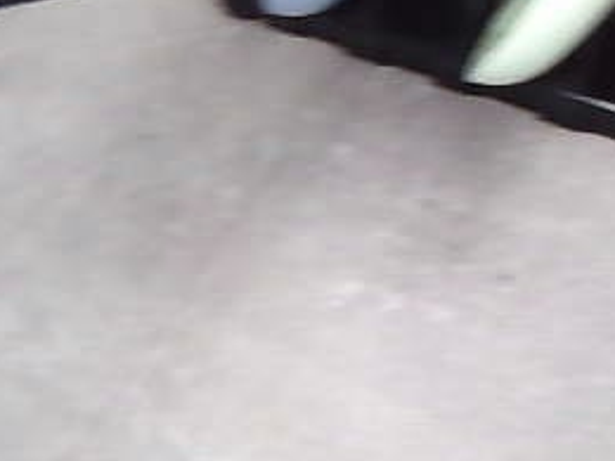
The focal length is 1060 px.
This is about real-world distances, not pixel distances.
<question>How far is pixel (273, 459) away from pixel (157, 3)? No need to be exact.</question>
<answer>approx. 0.29 m</answer>
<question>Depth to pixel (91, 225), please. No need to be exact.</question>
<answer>approx. 0.58 m</answer>
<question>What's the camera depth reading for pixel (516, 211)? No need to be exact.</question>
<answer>approx. 0.52 m</answer>
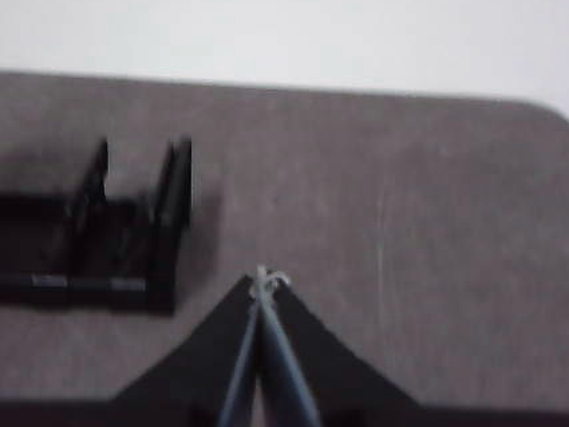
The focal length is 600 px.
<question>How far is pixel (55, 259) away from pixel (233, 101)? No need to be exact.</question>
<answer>approx. 0.37 m</answer>
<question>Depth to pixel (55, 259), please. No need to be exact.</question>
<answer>approx. 0.40 m</answer>
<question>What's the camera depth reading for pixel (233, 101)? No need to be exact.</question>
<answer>approx. 0.72 m</answer>
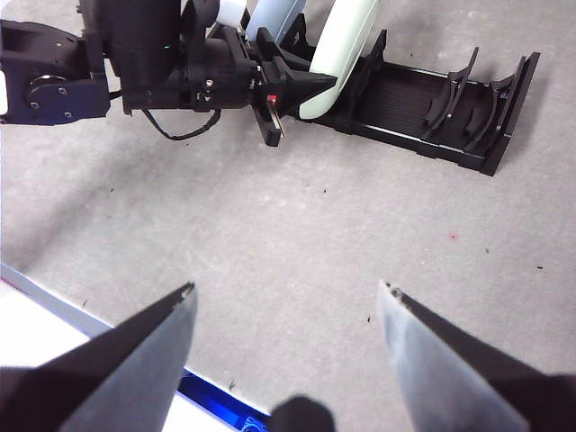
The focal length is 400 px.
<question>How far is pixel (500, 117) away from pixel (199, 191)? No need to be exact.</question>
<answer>approx. 0.37 m</answer>
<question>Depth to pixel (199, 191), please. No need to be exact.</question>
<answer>approx. 0.54 m</answer>
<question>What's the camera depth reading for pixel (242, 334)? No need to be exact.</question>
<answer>approx. 0.45 m</answer>
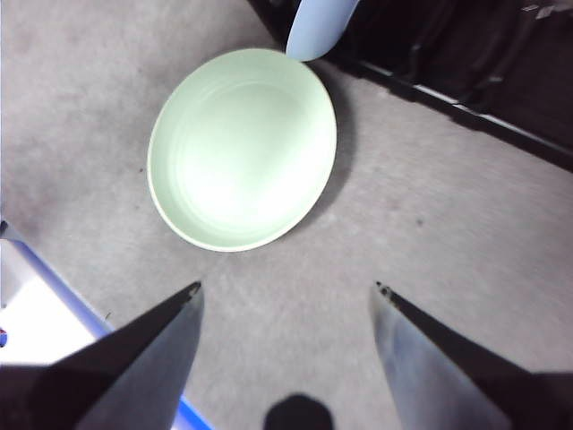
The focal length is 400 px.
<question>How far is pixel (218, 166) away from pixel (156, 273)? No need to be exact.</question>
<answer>approx. 0.13 m</answer>
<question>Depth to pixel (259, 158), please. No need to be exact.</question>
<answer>approx. 0.40 m</answer>
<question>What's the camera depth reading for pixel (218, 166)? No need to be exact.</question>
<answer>approx. 0.41 m</answer>
